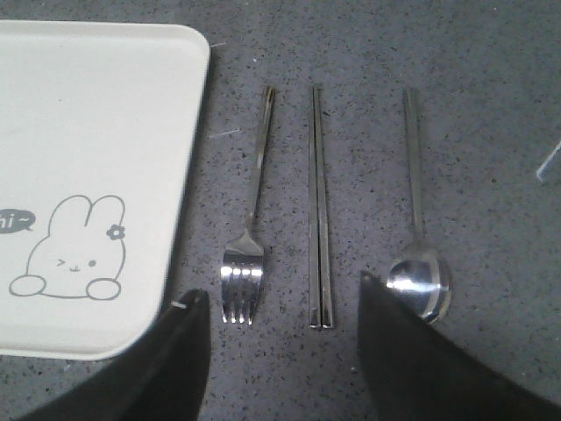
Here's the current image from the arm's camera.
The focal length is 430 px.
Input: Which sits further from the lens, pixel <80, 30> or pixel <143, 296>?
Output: pixel <80, 30>
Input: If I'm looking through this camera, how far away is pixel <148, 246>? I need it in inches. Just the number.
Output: 10.8
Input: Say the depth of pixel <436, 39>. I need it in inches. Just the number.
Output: 14.4
